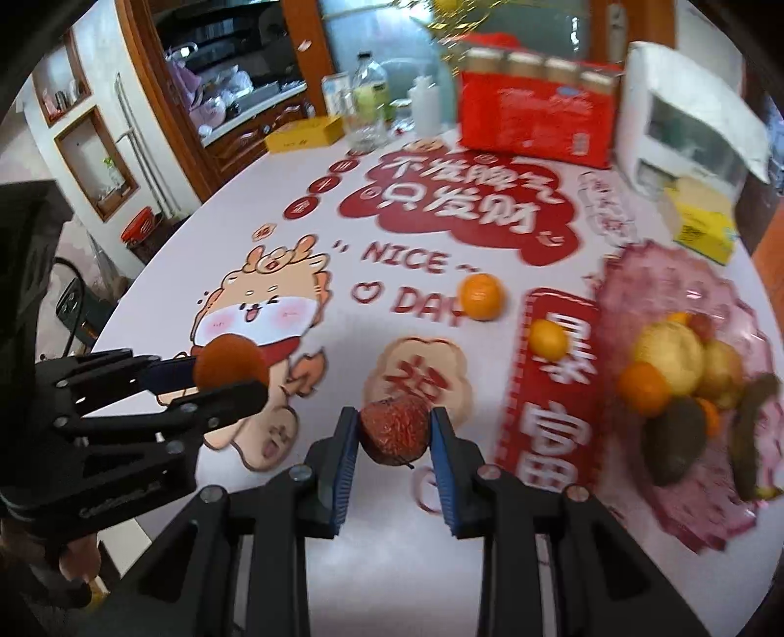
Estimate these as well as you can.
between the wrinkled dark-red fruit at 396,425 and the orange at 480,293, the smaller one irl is the wrinkled dark-red fruit.
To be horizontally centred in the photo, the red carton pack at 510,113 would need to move left.
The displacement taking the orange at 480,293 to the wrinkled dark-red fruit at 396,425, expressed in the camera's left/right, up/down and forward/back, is 7.0 centimetres to the left, 6.8 centimetres down and 12.7 centimetres back.
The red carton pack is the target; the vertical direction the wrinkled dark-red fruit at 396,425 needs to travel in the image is up.
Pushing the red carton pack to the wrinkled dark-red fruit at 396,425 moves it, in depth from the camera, closer
